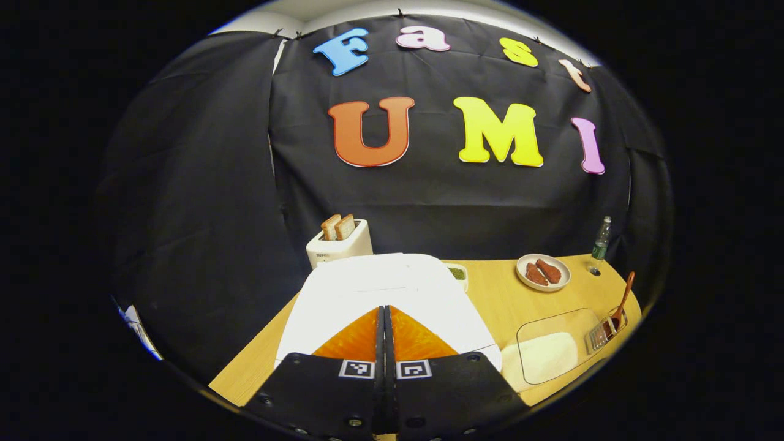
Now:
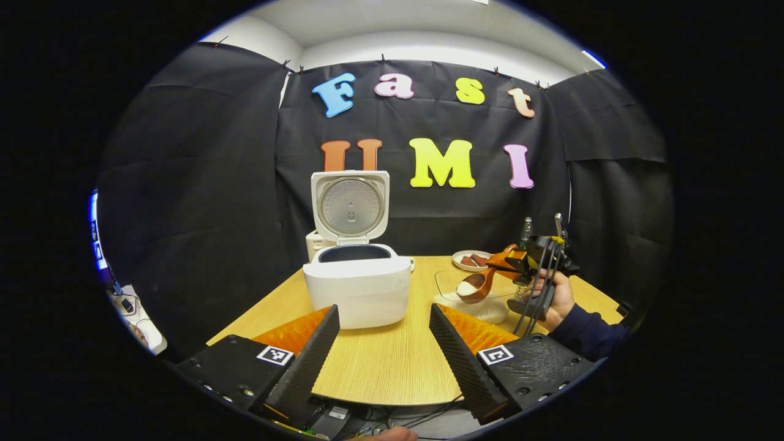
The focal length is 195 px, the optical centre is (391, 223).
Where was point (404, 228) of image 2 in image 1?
[450, 220]
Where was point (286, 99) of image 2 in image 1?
[280, 65]
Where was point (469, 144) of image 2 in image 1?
[532, 110]
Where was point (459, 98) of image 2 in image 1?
[509, 57]
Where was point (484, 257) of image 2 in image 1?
[551, 265]
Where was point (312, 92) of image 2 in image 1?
[313, 53]
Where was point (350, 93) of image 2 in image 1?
[363, 47]
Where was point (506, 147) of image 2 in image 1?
[573, 120]
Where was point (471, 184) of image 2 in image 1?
[539, 162]
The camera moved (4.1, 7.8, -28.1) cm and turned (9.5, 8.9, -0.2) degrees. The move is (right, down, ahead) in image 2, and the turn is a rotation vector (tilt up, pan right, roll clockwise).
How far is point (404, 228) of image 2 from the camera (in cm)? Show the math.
Match in image 1: (450, 220)
Lens distortion: small
Without the rotation = (450, 220) rotated by (-9.5, -8.9, 0.2) degrees = (419, 252)
Disparity in y = 252 - 228 = 24 px
Pixels from centre = 252 - 223 = 29 px
Depth = (focal length × move down - pixels from centre × move ahead) / disparity = (195 × 7.8 - 29 × (-28.1)) / 24 = (1521 - (-814.9)) / 24 = 2335.9 / 24 = 97.3 cm
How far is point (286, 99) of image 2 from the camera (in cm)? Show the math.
Match in image 1: (280, 65)
Lens distortion: too large to triangulate
Depth by eye ≈ 83.1 cm
